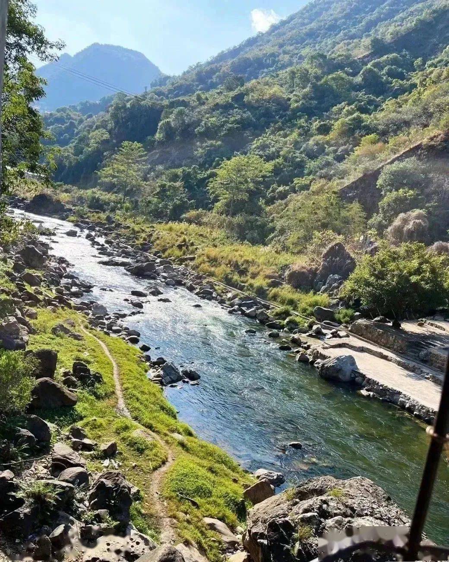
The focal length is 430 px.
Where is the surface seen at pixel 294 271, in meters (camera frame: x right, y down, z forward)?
(5.09, -0.68, 31.61)

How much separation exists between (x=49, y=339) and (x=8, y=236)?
13.0 feet

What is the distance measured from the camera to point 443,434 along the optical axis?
1.51 meters

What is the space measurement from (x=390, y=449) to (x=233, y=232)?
1390 inches

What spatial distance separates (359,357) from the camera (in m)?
20.5

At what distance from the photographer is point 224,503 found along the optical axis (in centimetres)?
907

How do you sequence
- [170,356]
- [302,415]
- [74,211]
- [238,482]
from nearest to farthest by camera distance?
[238,482]
[302,415]
[170,356]
[74,211]

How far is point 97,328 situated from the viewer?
61.7 feet

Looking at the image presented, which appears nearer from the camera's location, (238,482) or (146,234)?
(238,482)

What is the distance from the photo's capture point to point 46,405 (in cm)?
973

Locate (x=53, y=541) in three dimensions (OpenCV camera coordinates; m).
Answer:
(-2.29, 3.50, 5.80)

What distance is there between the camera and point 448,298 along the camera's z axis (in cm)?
2219

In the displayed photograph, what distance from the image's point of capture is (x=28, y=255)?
2562 centimetres

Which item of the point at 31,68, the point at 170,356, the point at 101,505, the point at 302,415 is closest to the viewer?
the point at 101,505

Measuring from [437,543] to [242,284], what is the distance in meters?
23.1

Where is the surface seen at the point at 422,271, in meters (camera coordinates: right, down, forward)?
(9.86, -0.46, 21.56)

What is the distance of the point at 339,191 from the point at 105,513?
43.2m

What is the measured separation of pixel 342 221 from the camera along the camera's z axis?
38.7 meters

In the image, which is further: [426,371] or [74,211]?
[74,211]

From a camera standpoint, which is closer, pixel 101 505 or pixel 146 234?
pixel 101 505

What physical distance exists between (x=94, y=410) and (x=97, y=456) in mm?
2143

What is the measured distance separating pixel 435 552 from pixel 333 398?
16.1 metres

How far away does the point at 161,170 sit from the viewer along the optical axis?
247 ft
